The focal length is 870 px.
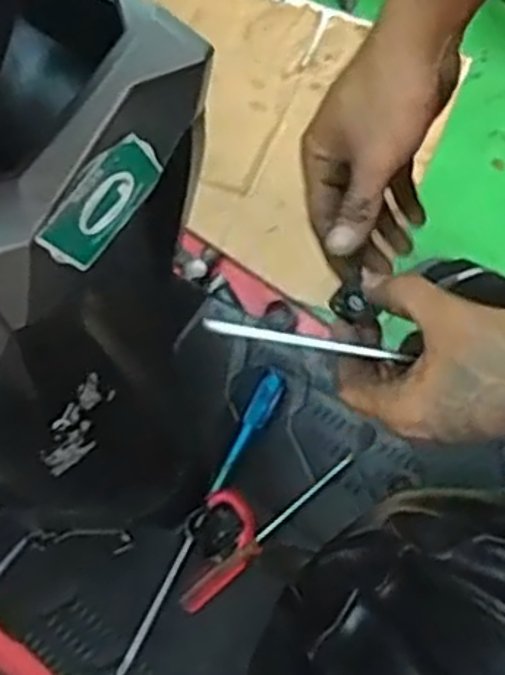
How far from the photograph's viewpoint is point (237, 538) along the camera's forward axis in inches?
31.24

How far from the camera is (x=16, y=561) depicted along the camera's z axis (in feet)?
2.81

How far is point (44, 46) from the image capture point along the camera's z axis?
0.48 meters

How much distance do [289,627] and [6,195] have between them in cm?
25.2

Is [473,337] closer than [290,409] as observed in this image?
Yes

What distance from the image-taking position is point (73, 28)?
484 mm

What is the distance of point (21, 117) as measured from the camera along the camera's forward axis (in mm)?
487

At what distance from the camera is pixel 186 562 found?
31.82 inches

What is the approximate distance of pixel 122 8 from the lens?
1.455 feet

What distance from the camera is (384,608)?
1.283ft

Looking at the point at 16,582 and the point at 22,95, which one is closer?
the point at 22,95

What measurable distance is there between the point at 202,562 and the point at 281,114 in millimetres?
863

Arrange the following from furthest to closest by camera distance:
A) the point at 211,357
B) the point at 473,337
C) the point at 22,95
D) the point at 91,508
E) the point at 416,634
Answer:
the point at 211,357 → the point at 91,508 → the point at 22,95 → the point at 473,337 → the point at 416,634

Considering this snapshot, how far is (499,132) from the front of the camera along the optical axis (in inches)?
54.97

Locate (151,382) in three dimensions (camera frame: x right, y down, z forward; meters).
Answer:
(-0.094, 0.043, 0.871)

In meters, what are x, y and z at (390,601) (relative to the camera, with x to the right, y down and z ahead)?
(0.063, 0.118, 0.392)

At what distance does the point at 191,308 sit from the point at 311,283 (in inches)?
20.46

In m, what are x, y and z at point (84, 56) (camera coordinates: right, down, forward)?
(-0.092, -0.157, 0.495)

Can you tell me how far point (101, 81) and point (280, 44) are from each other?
1.11m

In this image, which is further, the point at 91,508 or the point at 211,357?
the point at 211,357

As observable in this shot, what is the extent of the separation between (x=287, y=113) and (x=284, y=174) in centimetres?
10.7

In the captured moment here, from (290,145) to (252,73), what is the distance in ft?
0.51

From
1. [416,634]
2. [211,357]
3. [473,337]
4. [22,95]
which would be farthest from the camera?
[211,357]
